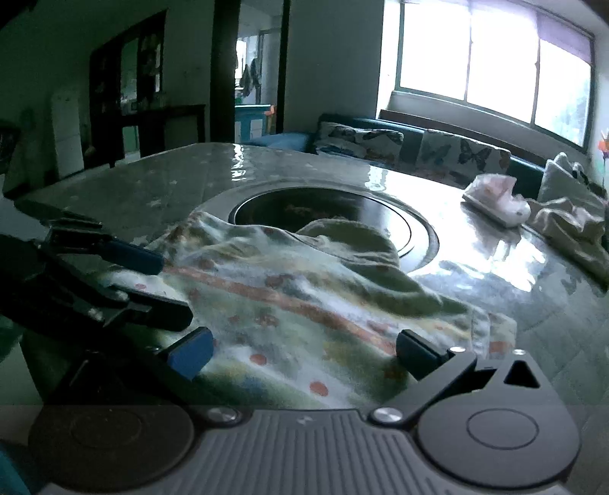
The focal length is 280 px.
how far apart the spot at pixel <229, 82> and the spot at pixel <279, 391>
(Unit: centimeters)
Between the spot at pixel <229, 82> and the spot at pixel <279, 391>, the distance is 306.5 centimeters.
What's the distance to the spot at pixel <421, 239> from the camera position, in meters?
From where the picture was taken, the spot at pixel <421, 239> is about 0.333 meters away.
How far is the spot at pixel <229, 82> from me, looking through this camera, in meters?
Looking through the camera, the spot at pixel <229, 82> is about 2.404 meters away.
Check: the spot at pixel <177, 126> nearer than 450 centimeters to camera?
yes
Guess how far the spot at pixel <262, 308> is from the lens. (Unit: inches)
The distance between the lens and the spot at pixel <262, 308> is 6.9 inches.
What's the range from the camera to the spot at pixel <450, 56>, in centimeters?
In camera coordinates, the spot at pixel <450, 56> has a depth of 187.1 centimeters.
